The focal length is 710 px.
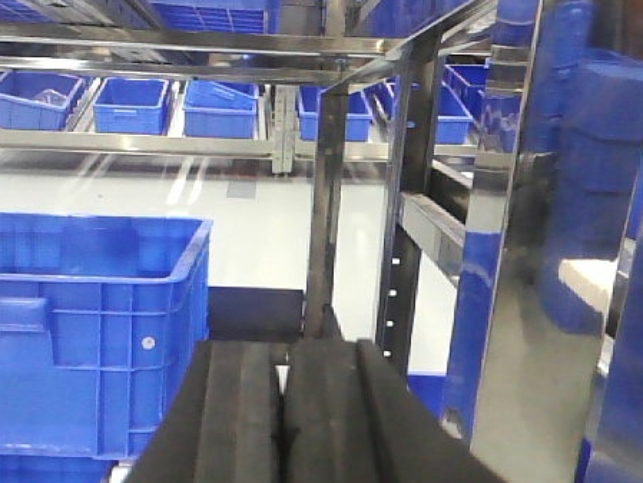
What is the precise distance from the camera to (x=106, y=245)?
3.183 ft

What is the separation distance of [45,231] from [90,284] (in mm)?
418

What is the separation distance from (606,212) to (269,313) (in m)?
0.78

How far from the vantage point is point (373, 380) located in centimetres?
10.3

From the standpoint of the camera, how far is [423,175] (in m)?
0.90

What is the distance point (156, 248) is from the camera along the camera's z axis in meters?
0.98

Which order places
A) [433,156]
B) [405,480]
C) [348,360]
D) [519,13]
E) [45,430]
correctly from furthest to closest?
[433,156] > [45,430] > [519,13] > [348,360] > [405,480]

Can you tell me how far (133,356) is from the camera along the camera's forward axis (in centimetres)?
60.1

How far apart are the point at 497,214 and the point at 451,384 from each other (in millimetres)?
84

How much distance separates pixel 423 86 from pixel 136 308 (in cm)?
46.3

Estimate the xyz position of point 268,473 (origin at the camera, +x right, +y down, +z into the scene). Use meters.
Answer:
(-0.006, 0.027, 0.083)

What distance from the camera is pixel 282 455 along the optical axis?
8.9 centimetres

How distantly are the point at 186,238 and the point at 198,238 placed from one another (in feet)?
0.42

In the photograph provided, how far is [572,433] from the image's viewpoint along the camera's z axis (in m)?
0.28

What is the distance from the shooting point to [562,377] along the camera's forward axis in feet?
0.88

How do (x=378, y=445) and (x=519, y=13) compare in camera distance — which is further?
(x=519, y=13)

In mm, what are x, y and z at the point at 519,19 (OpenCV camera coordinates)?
(65, -73, 235)

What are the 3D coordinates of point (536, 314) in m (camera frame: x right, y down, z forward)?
(0.076, 0.026, 0.260)

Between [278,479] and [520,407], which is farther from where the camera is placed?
[520,407]

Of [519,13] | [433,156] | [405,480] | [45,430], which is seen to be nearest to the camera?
[405,480]

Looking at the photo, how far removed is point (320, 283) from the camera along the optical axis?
1006mm

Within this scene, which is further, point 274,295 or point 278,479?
point 274,295

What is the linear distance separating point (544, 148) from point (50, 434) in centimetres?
51.9
